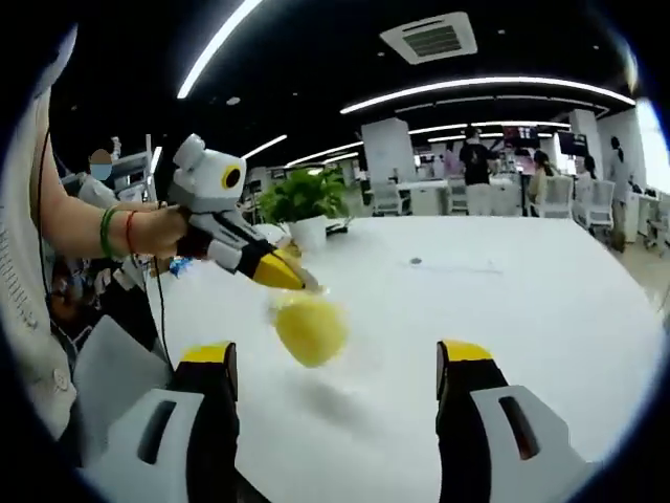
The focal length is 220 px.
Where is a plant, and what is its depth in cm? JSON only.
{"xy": [306, 196], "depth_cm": 79.8}
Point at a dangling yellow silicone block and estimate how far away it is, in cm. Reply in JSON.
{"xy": [310, 325], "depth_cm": 20.8}
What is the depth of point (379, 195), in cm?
353.2
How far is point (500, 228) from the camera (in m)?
0.686
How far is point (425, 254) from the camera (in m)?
0.624
